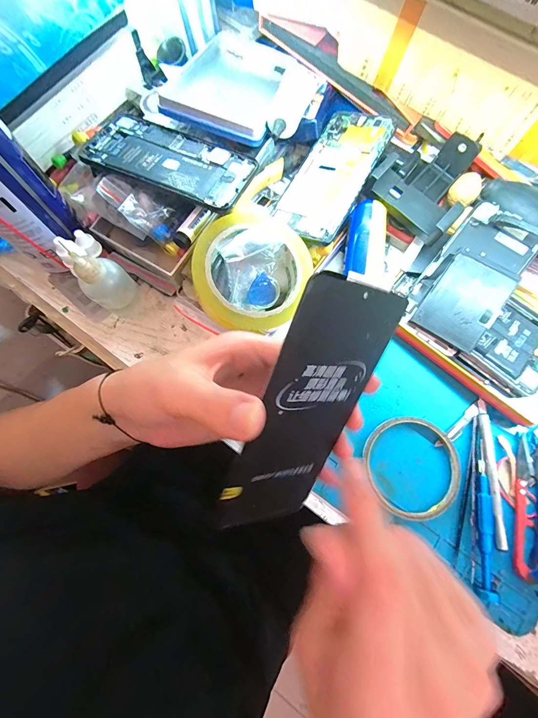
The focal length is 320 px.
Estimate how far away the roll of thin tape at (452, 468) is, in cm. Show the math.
Edge pixels: (411, 417), (411, 521)
True size across the view ≈ 9.2 cm
Apparent size = 521 − 417 = 104 px
Distance from the camera = focal length × true size / apparent size = 320 × 9.2 / 104 = 28.3 cm
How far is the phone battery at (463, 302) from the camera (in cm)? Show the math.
Edge pixels: (479, 261), (435, 337)
True size across the view ≈ 8.1 cm
Apparent size = √((479 − 435)² + (337 − 261)²) = 88 px
Distance from the camera = focal length × true size / apparent size = 320 × 8.1 / 88 = 29.5 cm
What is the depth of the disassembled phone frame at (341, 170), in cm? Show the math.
Edge pixels: (378, 116), (304, 240)
True size across the view ≈ 13.8 cm
Apparent size = √((378 − 304)² + (240 − 116)²) = 144 px
Distance from the camera = focal length × true size / apparent size = 320 × 13.8 / 144 = 30.7 cm
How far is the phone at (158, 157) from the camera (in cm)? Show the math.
Edge pixels: (95, 133), (243, 189)
True size across the view ≈ 14.1 cm
Apparent size = √((243 − 95)² + (189 − 133)²) = 158 px
Distance from the camera = focal length × true size / apparent size = 320 × 14.1 / 158 = 28.6 cm
